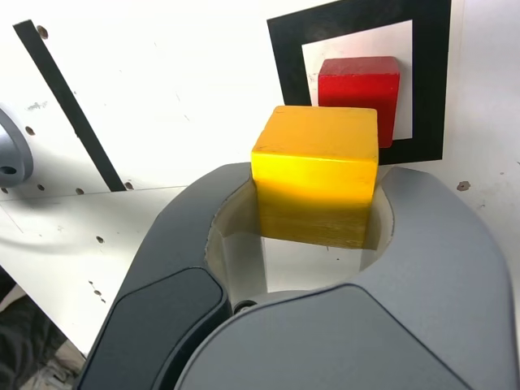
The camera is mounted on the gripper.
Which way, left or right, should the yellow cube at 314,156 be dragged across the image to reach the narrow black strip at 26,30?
left
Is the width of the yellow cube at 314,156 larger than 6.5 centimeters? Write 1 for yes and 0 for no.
0
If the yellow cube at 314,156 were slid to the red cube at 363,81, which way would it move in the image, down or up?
up
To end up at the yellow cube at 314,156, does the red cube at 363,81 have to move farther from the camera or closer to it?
closer
